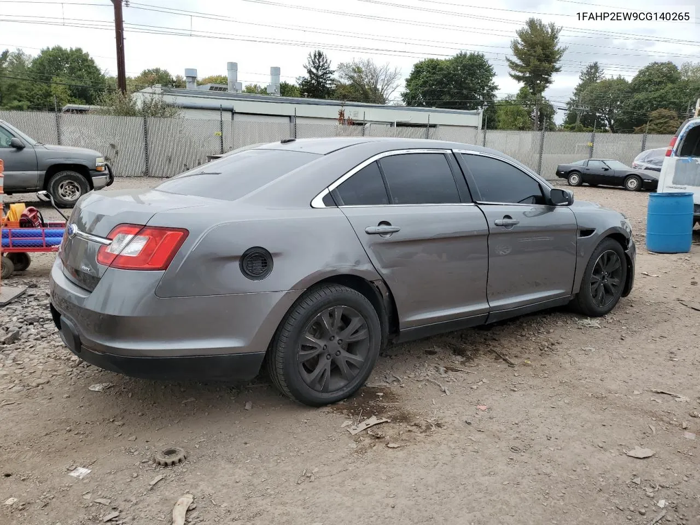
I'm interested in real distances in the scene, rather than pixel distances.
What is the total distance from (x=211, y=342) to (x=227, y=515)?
32.8 inches

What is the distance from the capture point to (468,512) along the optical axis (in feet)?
8.08

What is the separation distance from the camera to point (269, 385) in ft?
12.0

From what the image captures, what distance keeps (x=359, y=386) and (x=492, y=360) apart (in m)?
1.28

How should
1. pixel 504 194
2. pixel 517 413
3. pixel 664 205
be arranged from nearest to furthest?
pixel 517 413 → pixel 504 194 → pixel 664 205

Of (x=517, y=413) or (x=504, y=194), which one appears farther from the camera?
(x=504, y=194)

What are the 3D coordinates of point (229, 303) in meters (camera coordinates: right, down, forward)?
(-0.61, 0.21, 2.88)

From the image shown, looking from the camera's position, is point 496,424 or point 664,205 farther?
point 664,205

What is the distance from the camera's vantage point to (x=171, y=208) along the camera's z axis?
2951mm

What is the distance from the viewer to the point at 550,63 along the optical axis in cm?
5794

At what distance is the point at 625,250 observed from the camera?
17.5 feet

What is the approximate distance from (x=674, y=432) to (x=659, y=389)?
623 mm

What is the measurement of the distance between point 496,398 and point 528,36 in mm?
61416

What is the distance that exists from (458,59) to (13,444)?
3123 inches

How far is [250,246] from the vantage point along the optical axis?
293 cm

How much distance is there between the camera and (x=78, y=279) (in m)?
3.06

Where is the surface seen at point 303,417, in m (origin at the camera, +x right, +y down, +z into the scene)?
(-0.26, 0.88, 3.25)

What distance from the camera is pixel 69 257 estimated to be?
3.22 m

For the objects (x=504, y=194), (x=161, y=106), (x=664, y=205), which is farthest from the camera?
(x=161, y=106)

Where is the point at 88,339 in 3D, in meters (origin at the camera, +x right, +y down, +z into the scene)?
(-1.31, 0.39, 2.87)

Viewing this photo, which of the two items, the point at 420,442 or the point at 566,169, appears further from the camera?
the point at 566,169

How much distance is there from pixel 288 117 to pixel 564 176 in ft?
66.5

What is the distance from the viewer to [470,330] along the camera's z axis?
4.88 m
